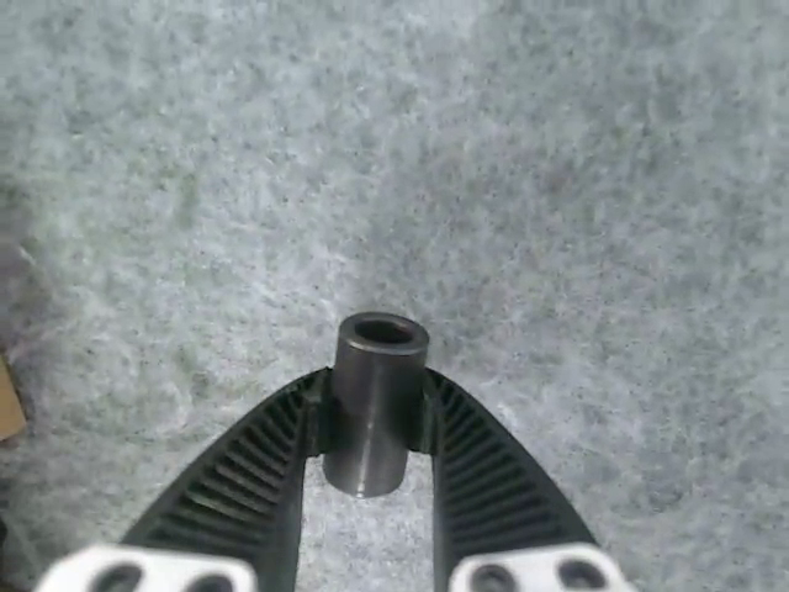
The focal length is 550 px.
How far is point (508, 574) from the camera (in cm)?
7.4
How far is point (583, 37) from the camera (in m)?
0.134
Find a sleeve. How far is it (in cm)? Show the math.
Pixel: (374, 427)
Endpoints: (363, 497), (384, 313)
Size in pixels = √((384 − 363)² + (497 − 313)²) = 185 px
Physical size ≈ 4.0 cm
Depth = focal length × physical size / size in pixels = 550 × 4.0 / 185 = 11.9 cm
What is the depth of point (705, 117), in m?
0.134
